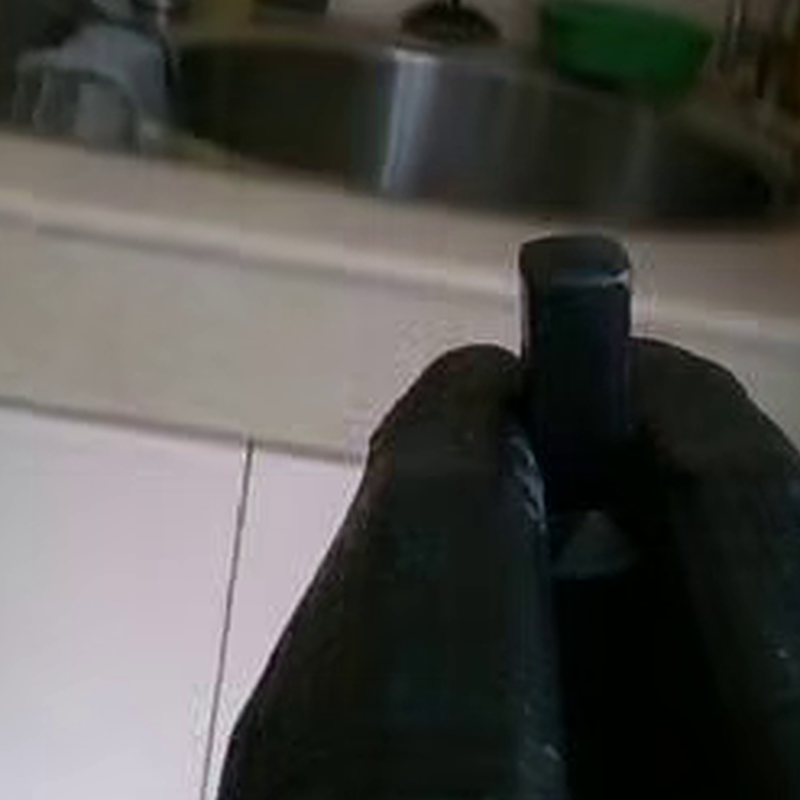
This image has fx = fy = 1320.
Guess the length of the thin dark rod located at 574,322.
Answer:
About 17 millimetres.
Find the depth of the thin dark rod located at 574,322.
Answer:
About 81 millimetres.
